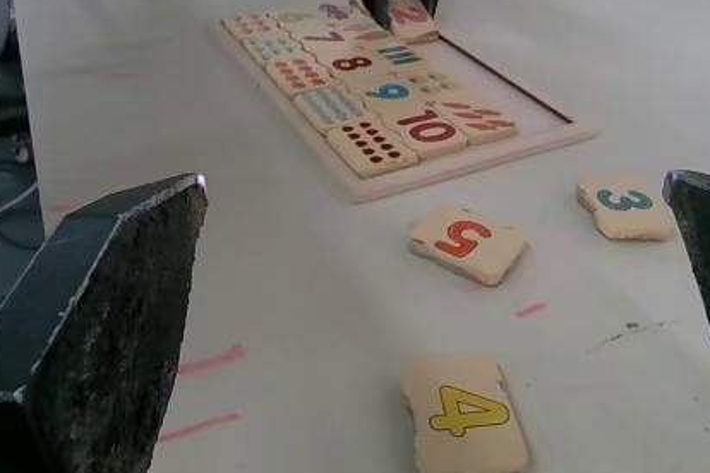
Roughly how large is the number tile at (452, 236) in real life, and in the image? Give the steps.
Physical span ≈ 3.6 cm
Edges: (417, 222), (514, 261)
Span in the image = √((514 - 417)² + (261 - 222)²) = 105 px
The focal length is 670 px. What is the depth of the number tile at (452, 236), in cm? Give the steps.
Depth = focal length · physical span / span in the image = 670 · 3.6 / 105 = 23.0 cm
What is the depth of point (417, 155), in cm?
28.0
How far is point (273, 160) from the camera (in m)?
0.279
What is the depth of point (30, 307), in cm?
6.2
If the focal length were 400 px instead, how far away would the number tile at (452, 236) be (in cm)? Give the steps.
Depth = focal length · physical span / span in the image = 400 · 3.6 / 105 = 13.7 cm
